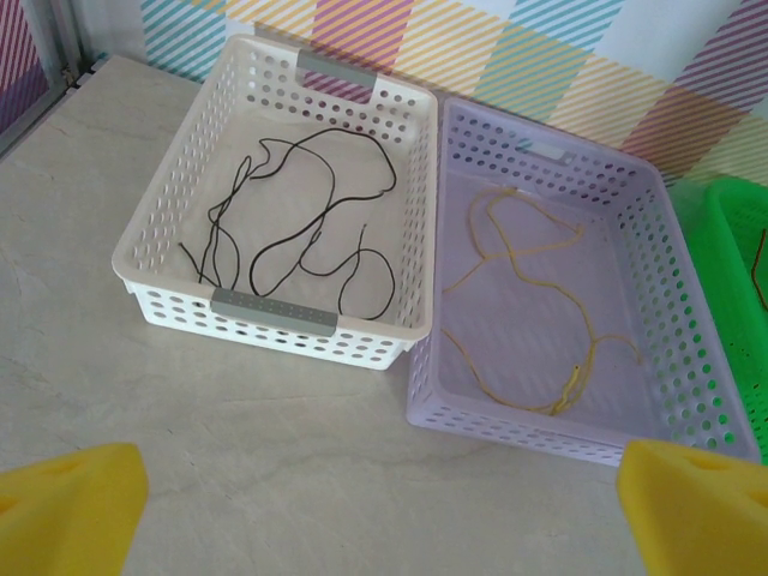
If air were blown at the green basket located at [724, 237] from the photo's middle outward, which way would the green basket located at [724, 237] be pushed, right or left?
right
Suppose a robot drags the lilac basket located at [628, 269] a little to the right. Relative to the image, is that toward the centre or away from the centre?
away from the centre
